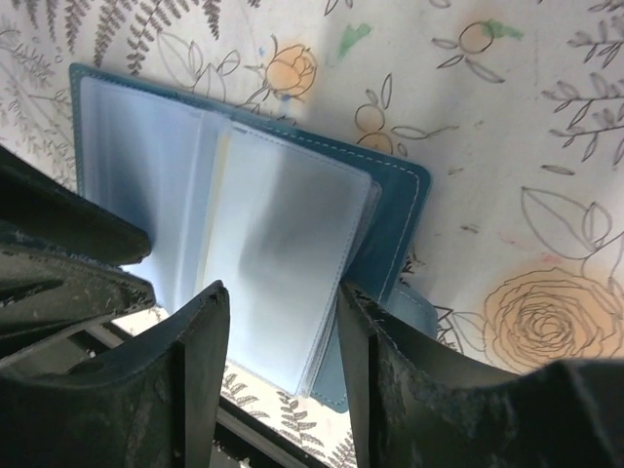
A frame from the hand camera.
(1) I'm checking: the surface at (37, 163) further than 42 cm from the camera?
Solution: no
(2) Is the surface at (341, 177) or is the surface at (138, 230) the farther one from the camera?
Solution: the surface at (138, 230)
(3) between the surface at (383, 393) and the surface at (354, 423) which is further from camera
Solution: the surface at (354, 423)
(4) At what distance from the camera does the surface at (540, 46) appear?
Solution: approx. 11.3 cm
